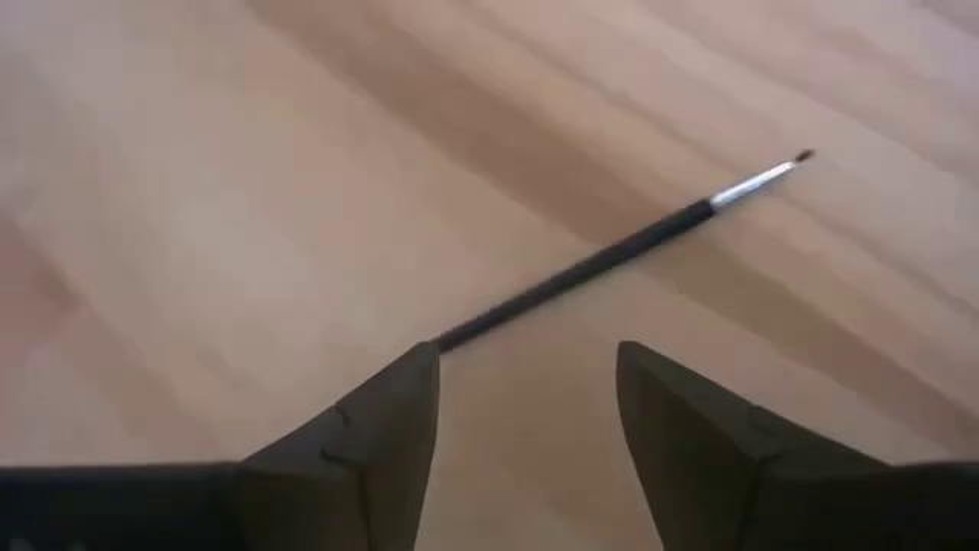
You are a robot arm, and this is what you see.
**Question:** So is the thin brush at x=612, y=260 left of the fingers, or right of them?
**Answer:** right

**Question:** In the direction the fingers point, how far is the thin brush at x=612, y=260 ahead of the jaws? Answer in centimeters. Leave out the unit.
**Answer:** 4.9

